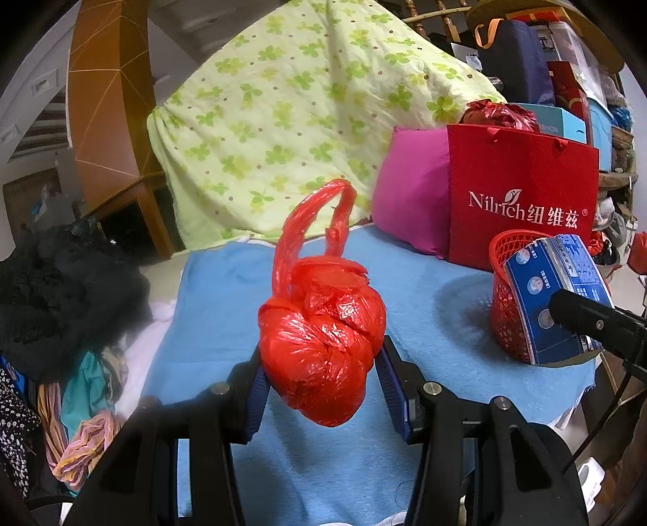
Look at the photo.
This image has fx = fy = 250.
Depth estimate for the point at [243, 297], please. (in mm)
627 mm from the camera.
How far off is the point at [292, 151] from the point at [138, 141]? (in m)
~0.720 m
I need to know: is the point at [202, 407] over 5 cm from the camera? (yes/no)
Yes
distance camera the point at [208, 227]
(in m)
It's about 1.066 m away.
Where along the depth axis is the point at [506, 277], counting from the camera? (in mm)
The depth is 256 mm.
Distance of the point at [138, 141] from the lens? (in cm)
73.8 cm, roughly.
